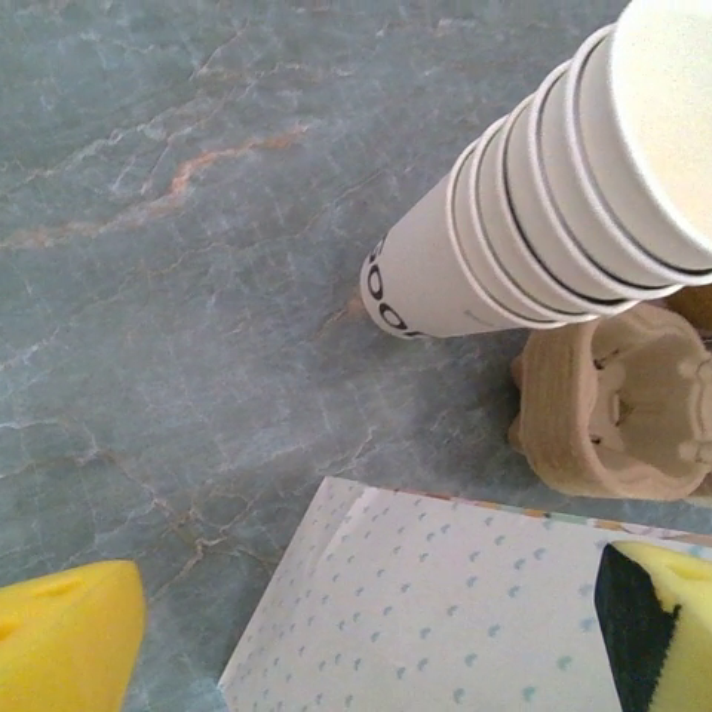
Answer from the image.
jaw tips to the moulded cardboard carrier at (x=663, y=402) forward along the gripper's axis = 227 mm
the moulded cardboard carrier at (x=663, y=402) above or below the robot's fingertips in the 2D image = above
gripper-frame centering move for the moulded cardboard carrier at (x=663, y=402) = right: 173 mm and down: 100 mm
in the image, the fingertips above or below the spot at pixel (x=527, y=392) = below
